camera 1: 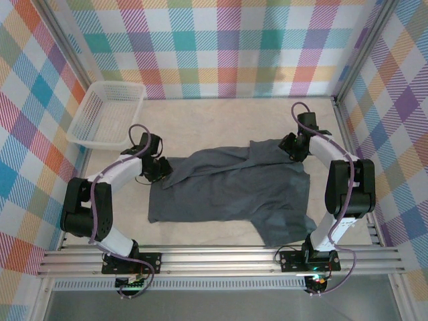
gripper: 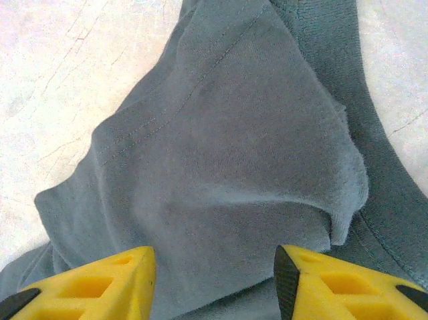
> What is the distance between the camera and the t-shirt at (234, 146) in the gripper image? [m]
0.117 m.
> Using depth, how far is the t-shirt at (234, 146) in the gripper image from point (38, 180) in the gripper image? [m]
0.185 m.
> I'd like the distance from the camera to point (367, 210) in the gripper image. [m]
0.113 m.
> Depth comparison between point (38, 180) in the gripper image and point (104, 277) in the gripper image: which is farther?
Point (38, 180) in the gripper image.
